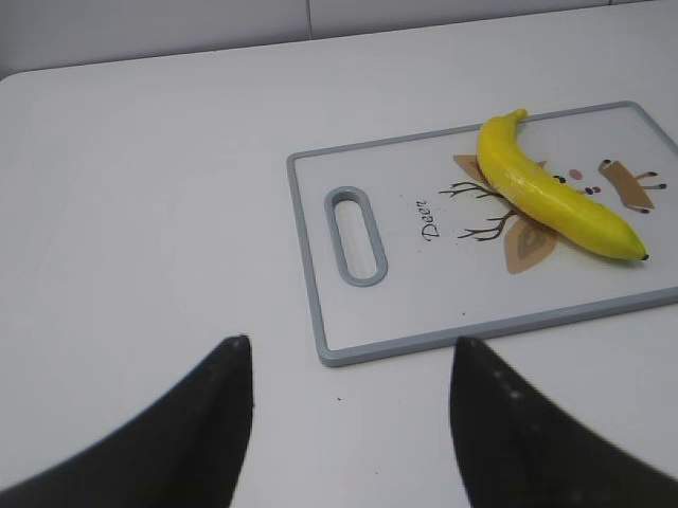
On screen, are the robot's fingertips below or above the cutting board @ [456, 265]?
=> below
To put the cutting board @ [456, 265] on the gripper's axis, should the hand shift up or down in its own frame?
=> down
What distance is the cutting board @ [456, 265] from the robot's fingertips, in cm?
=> 31.5 centimetres
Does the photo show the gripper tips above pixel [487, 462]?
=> yes
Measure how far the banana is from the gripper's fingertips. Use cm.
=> 34.0 centimetres
